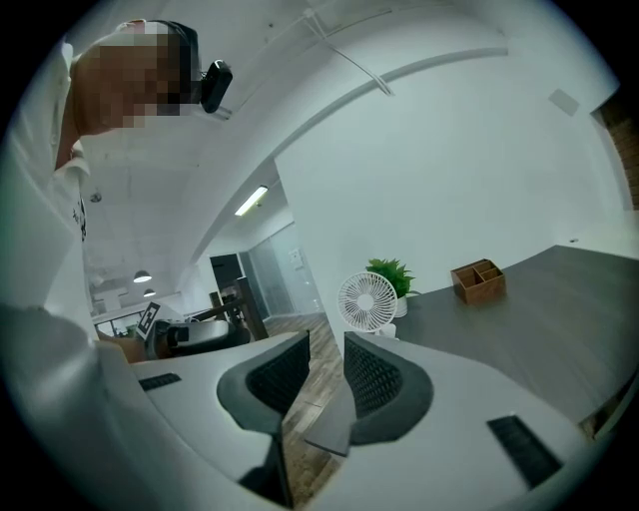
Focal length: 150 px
Question: dist the spot at (212, 295) to the spot at (195, 173)?
[1] 3.9 m [2] 2.3 m
Answer: 2

Question: What's the depth to the spot at (336, 148)?
[1] 0.9 m [2] 1.9 m
Answer: 1

Question: Depth-wise, which is further back, the spot at (343, 223) or the spot at (212, 295)?
[1] the spot at (212, 295) [2] the spot at (343, 223)
Answer: 1

Question: How far is the spot at (195, 173) from where the picture was taken?
[1] 2.0 m [2] 4.1 m
Answer: 1

Question: Taking depth into account, what's the distance between the spot at (208, 229) and the spot at (336, 148)?
[1] 2.1 m [2] 3.4 m
Answer: 1

